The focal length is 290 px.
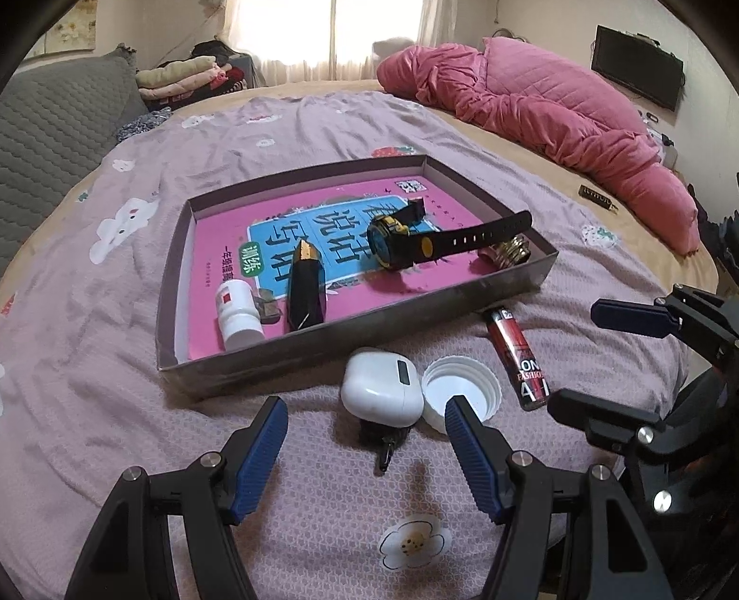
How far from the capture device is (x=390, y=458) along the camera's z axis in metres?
0.137

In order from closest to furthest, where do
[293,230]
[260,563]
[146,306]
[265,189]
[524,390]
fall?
[260,563], [524,390], [146,306], [293,230], [265,189]

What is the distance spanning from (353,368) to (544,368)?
0.460ft

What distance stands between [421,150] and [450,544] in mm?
504

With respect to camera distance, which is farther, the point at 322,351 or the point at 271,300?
the point at 271,300

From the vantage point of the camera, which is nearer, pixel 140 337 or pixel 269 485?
pixel 269 485

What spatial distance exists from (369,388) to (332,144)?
44.3cm

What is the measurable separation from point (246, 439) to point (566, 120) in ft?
2.913

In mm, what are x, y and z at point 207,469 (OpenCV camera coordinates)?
(-47, 47, 63)

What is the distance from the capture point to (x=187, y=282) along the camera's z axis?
0.682 ft

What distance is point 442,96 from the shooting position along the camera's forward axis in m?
0.757

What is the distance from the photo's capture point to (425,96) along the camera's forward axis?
2.603 ft

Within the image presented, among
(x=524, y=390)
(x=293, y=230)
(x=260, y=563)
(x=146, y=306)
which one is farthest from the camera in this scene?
(x=293, y=230)

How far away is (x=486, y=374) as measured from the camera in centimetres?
17.7

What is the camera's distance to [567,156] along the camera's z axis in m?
0.558

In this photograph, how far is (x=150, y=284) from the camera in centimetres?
20.9

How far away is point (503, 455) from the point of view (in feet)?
0.239

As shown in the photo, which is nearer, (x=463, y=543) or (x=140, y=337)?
(x=463, y=543)

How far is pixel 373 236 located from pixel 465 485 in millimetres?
174

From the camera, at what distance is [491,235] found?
0.646 feet

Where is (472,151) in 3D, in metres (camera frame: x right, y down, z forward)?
(0.188, -0.279, 0.467)

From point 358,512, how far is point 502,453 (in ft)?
0.278

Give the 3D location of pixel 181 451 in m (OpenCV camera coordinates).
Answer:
(-0.109, 0.084, 0.125)
